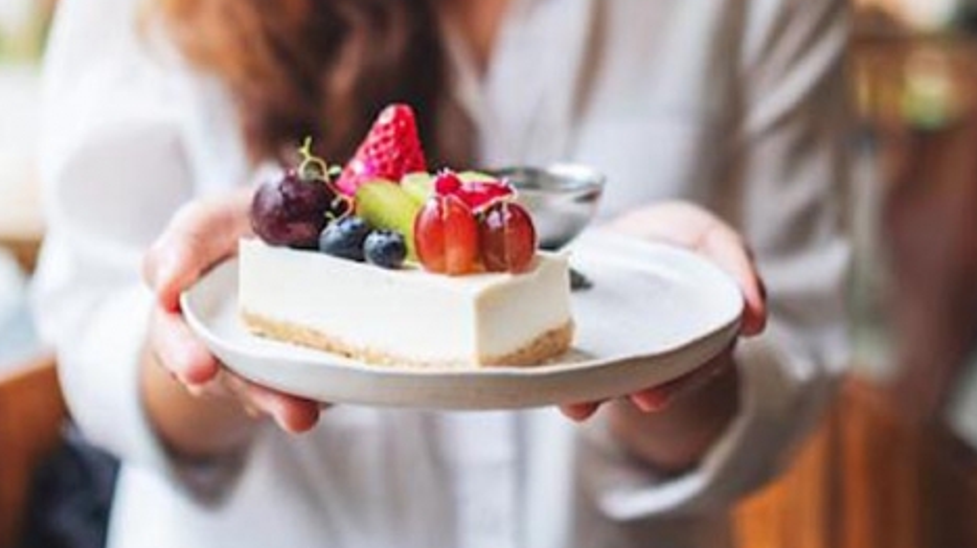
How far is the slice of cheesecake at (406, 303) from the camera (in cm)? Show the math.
Edges: (238, 297), (572, 314)
True span ≈ 11.2 cm
Span in pixels = √((572 − 238)² + (314 − 297)²) = 334 px
Focal length ≈ 1520 px
Depth = focal length × true span / span in pixels = 1520 × 11.2 / 334 = 51.0 cm
